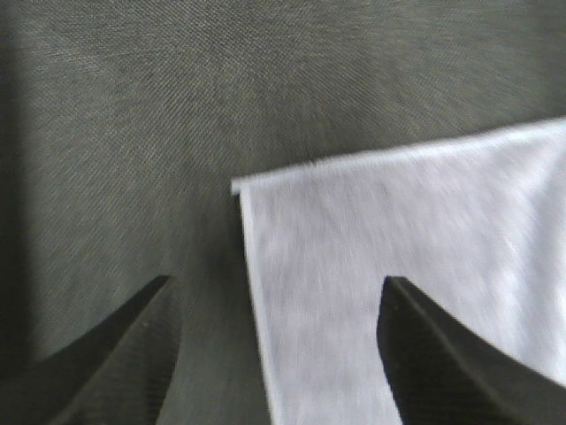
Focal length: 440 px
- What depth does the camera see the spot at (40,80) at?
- 0.220m
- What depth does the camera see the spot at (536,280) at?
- 0.220m
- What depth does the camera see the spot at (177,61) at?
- 0.225m
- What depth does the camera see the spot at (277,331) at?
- 0.210m
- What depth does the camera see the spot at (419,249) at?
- 0.219m
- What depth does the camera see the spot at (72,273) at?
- 0.208m
